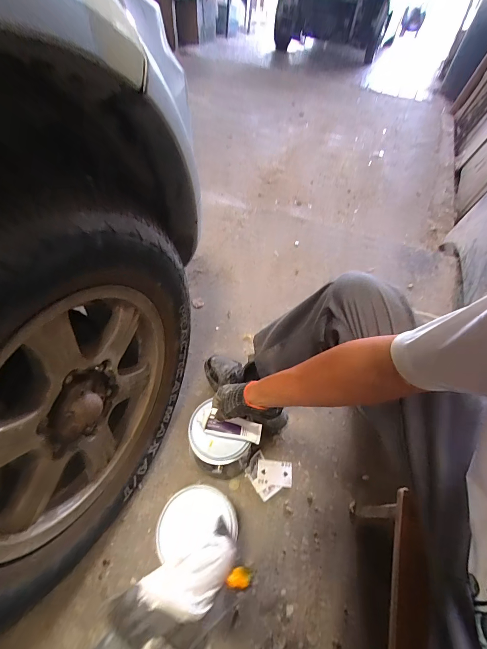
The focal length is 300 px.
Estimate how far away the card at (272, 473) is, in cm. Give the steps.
Edge pixels: (256, 473), (291, 473)
True size ≈ 8.7 cm
Size in pixels = 291 − 256 = 35 px
Depth = focal length × true size / size in pixels = 300 × 8.7 / 35 = 74.6 cm
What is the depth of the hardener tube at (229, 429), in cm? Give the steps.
Edge pixels: (205, 423), (261, 434)
True size ≈ 12.3 cm
Size in pixels = √((261 − 205)² + (434 − 423)²) = 57 px
Depth = focal length × true size / size in pixels = 300 × 12.3 / 57 = 64.7 cm
